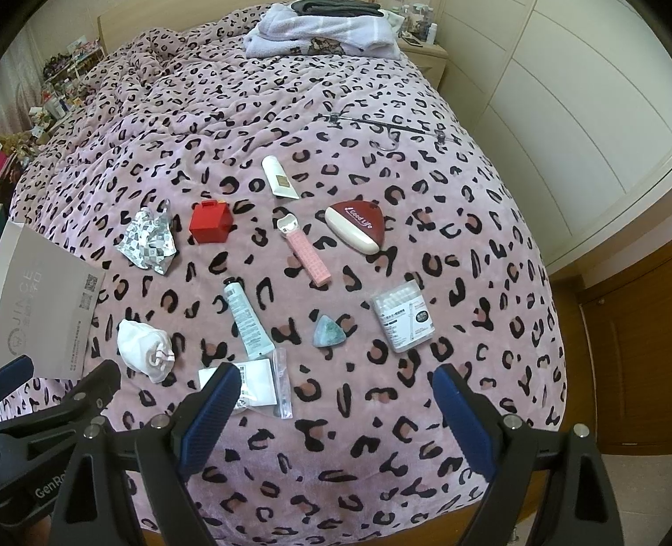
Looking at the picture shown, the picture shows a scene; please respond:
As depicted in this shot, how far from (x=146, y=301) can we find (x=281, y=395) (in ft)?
0.797

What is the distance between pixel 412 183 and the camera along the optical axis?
1.408ft

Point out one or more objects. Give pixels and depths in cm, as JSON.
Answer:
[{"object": "plastic bag", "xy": [261, 383], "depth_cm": 29.9}]

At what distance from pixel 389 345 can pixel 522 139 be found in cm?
109.2

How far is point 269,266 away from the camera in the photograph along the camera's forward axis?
0.362 m

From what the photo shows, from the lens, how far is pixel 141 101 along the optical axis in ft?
1.873

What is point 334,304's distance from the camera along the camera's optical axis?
35.7 centimetres

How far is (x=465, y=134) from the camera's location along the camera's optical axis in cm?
57.1

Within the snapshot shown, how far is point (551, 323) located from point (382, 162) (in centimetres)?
43.4

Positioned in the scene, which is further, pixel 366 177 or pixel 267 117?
pixel 267 117

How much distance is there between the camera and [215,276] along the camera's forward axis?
1.168 ft

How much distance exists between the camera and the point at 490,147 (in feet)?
3.505

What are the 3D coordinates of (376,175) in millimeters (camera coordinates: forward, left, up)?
(434, -68, 165)

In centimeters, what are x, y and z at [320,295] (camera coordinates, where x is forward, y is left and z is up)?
(35.6, 2.0, -3.0)

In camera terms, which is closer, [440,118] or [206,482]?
[206,482]

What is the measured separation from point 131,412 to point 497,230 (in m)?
0.662

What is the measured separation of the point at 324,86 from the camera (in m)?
0.571

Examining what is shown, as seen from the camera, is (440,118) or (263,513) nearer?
(263,513)
